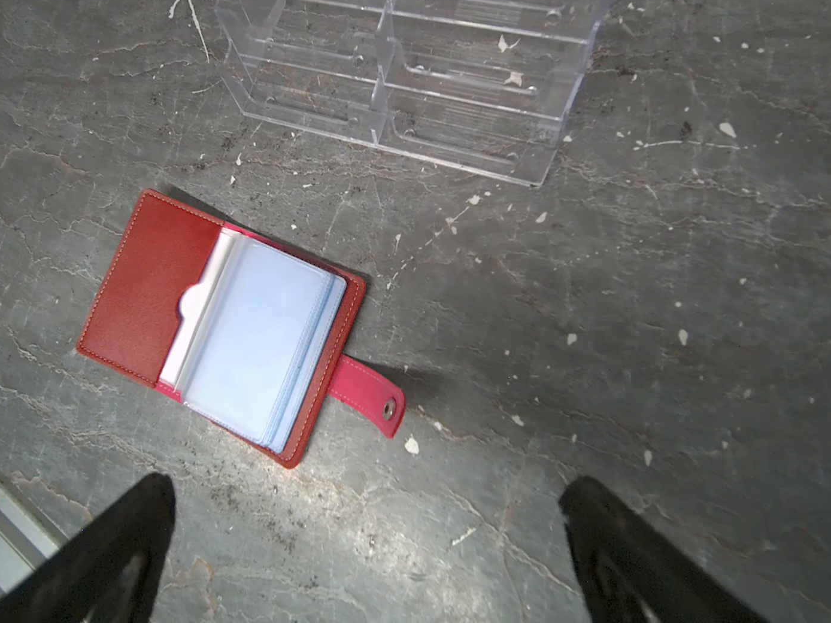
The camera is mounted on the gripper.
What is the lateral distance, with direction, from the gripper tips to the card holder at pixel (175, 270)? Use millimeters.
My estimate is 119mm to the left.

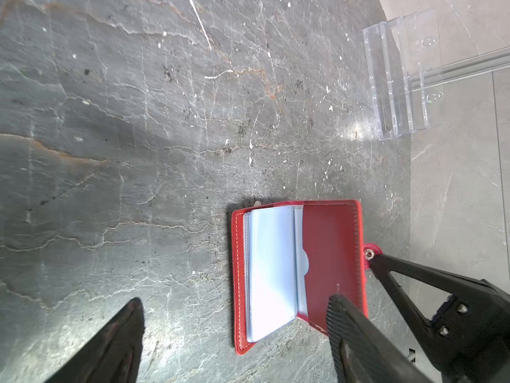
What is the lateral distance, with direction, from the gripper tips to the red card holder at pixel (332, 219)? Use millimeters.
My estimate is 81mm to the right.

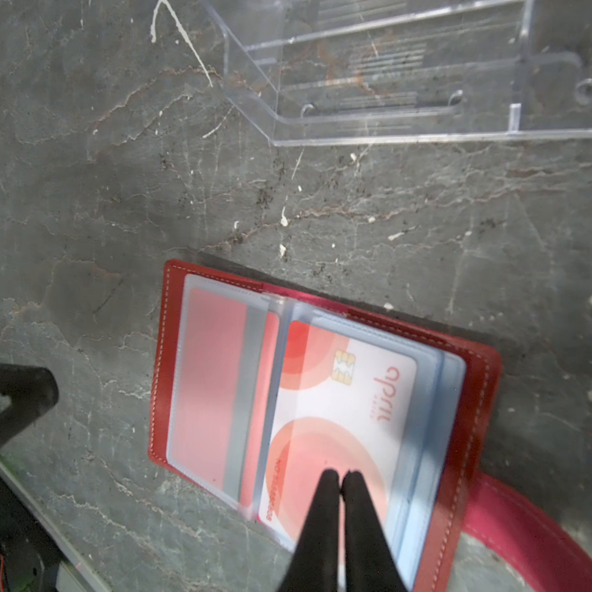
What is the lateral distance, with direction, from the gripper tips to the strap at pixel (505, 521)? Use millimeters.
My estimate is 53mm to the right.

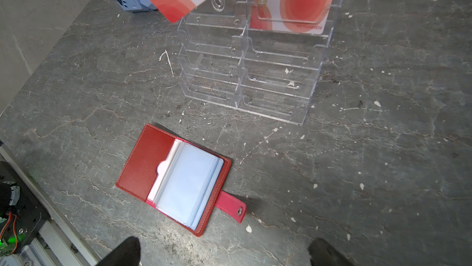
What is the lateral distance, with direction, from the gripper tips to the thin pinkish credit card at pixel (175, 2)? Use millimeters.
My estimate is 32mm to the left.

